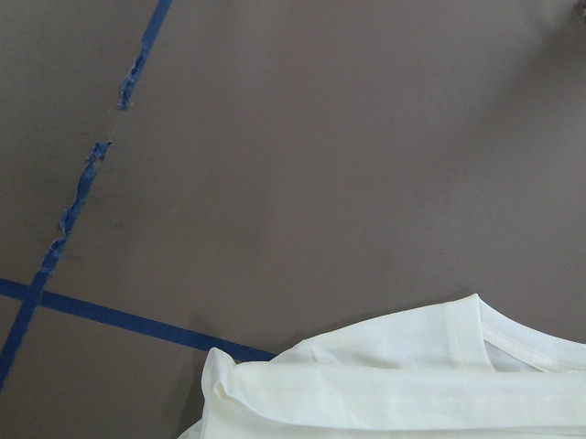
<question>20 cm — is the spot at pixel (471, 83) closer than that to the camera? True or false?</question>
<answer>False</answer>
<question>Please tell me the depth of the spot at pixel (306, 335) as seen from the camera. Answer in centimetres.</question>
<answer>29.5 cm</answer>
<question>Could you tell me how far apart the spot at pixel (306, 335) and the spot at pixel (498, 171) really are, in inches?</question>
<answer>8.3 in</answer>
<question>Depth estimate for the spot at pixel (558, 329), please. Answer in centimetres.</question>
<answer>32.4 cm</answer>
